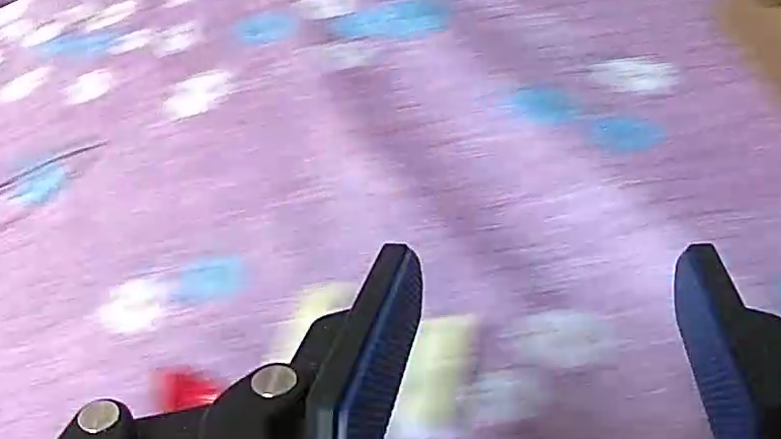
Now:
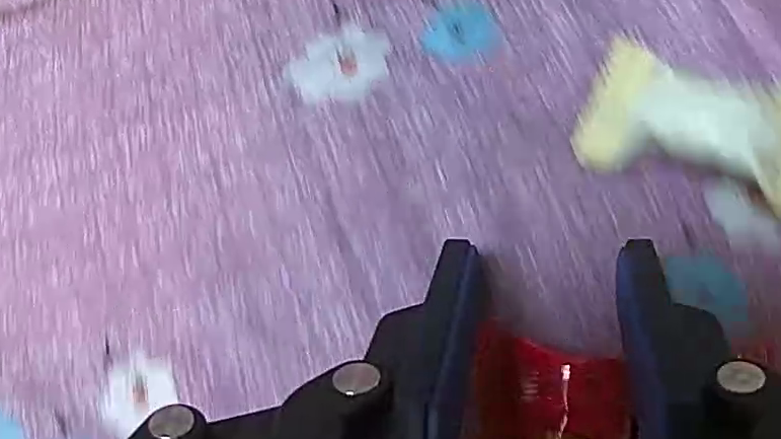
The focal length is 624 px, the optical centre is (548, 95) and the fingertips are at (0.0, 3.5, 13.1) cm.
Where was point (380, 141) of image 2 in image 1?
[156, 361]
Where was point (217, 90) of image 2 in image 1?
[67, 317]
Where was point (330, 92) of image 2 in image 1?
[128, 325]
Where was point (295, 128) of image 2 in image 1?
[108, 349]
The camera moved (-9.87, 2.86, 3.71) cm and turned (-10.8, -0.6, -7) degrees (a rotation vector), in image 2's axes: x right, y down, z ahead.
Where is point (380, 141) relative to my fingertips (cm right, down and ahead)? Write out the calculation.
Match in image 1: (156, 361)
Lens distortion: too large to triangulate
Estimated depth ≈ 14.2 cm
Right of the camera = (x - centre x) × depth / focal length = (380 - 548) × 14.2 / 624 = -3.8 cm
Down from the camera = (y - centre y) × depth / focal length = (141 - 95) × 14.2 / 624 = 1.0 cm
From the fingertips = (right, down, depth) - fingertips = (-3.8, 1.0, 14.2) - (0.0, 3.5, 13.1) = (-3.8, -2.5, 1.1) cm
Between the fingers? no
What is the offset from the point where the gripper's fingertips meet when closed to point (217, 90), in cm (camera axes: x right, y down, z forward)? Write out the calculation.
Match in image 1: (67, 317)
Lens distortion: too large to triangulate
Estimated depth ≈ 14.1 cm
Right of the camera ≈ -8.3 cm
Down from the camera ≈ -0.1 cm
From the fingertips = (right, down, depth) - fingertips = (-8.3, -0.1, 14.1) - (0.0, 3.5, 13.1) = (-8.3, -3.6, 1.0) cm
Between the fingers? no
